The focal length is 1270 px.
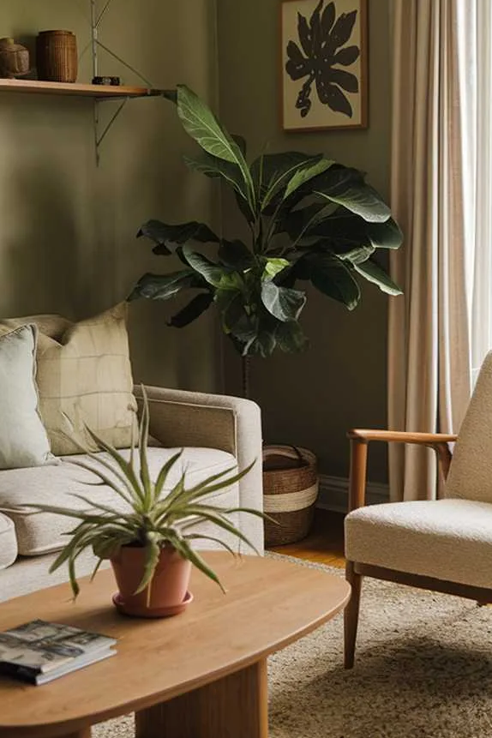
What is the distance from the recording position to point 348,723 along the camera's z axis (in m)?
3.02

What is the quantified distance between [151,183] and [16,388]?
1506mm

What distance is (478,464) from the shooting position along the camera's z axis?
3662mm

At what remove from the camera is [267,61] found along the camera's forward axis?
5.08 m

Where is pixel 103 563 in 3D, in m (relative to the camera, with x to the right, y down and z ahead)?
(-0.37, 0.51, 3.31)

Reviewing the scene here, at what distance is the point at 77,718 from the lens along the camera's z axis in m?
2.15

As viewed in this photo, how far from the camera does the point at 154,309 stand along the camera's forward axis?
5.05 metres

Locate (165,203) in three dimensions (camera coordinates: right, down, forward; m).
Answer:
(-0.32, -0.67, 5.09)

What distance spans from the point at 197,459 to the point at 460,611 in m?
0.93

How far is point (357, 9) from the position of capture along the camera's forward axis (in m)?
4.73

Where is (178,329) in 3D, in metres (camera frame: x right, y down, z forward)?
(-0.27, -0.16, 5.15)

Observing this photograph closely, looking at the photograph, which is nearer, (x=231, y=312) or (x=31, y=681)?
(x=31, y=681)

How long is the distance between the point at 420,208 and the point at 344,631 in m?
1.61

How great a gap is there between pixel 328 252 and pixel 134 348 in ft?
3.29

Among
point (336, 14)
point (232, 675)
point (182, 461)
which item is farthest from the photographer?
point (336, 14)

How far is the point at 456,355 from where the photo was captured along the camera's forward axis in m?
4.42

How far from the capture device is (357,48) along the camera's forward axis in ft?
15.6

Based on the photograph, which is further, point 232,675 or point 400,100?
point 400,100

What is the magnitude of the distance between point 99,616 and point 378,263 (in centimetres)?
236

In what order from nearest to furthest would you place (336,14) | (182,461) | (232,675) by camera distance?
(232,675)
(182,461)
(336,14)

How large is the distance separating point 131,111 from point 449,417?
171cm

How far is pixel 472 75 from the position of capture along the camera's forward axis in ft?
14.2

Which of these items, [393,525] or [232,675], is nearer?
[232,675]
